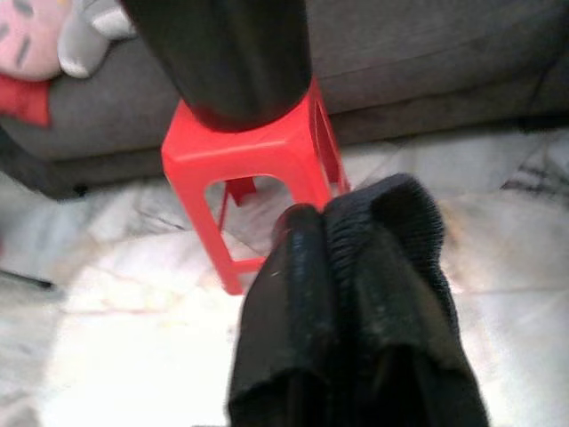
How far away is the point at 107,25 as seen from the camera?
2.721ft

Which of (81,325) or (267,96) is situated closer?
(267,96)

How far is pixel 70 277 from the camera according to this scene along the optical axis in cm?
103.6

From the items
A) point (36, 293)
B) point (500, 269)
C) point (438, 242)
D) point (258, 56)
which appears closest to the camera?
point (438, 242)

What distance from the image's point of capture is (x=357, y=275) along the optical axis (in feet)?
0.211

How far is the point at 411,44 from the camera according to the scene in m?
0.713

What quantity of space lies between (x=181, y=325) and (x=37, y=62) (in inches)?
27.23

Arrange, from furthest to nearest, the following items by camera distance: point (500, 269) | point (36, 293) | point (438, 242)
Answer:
1. point (36, 293)
2. point (500, 269)
3. point (438, 242)

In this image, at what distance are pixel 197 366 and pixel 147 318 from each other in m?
0.195

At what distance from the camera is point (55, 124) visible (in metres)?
0.902

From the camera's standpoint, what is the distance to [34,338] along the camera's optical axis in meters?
0.940

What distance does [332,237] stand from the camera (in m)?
0.073

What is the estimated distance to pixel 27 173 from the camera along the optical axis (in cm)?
111.1

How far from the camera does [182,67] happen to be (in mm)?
475

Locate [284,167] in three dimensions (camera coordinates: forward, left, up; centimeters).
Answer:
(54.4, 0.4, 6.2)

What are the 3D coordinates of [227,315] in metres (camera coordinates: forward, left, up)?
(0.862, 0.143, -0.256)

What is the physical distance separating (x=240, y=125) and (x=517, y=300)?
2.146 ft

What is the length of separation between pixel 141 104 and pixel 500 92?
841 millimetres

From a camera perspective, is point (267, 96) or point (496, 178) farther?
point (496, 178)

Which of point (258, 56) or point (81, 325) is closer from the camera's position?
point (258, 56)

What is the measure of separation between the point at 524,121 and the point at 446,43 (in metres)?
0.383

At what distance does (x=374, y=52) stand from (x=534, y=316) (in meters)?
0.613

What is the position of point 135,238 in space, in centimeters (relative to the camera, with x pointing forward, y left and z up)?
(106.6, 45.0, -9.0)
